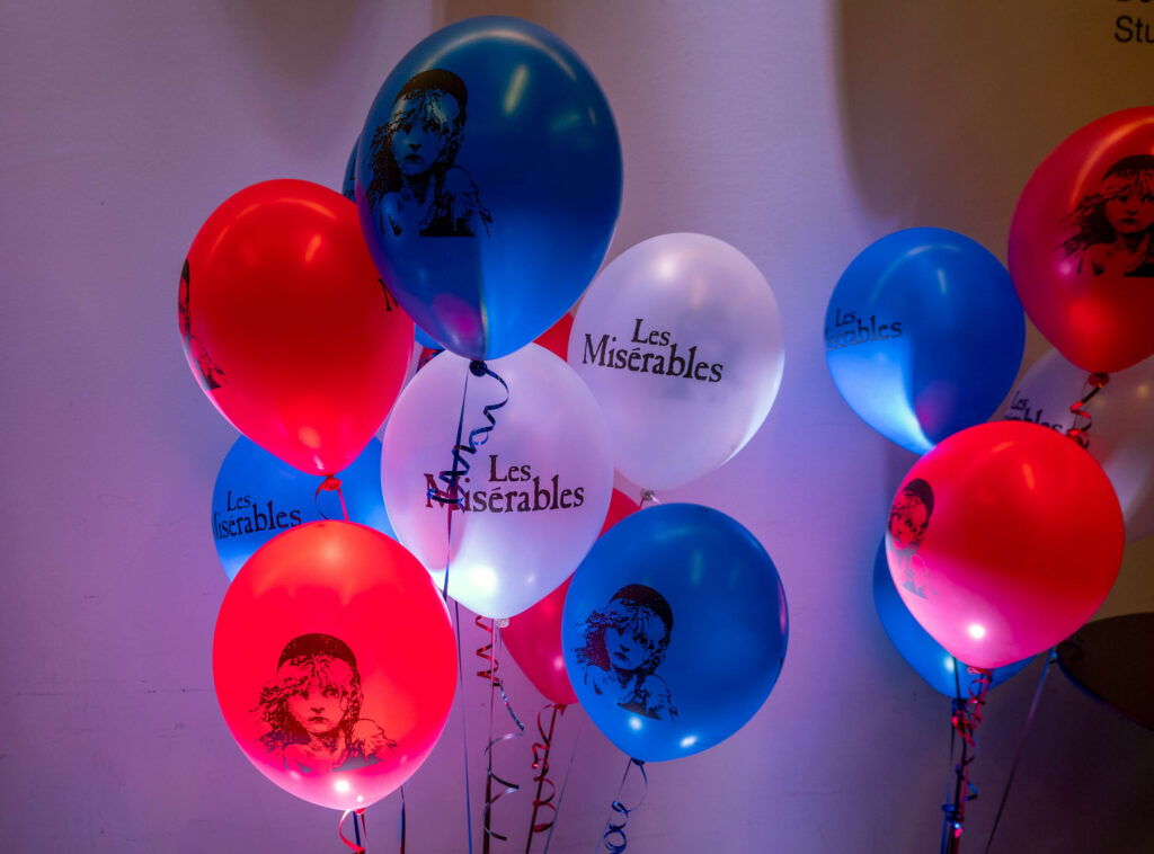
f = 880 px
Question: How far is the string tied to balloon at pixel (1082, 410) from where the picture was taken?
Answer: 119.2 cm

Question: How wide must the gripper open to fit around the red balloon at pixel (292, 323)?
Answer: 22.0 cm

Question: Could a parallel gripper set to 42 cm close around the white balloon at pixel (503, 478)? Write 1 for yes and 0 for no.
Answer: 1

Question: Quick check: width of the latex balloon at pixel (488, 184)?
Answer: 24.8 cm

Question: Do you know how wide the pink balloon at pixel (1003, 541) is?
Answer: 27.4 cm

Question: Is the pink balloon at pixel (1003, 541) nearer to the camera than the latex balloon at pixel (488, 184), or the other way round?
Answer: the latex balloon

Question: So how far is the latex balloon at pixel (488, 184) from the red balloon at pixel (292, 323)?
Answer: 25.4 cm

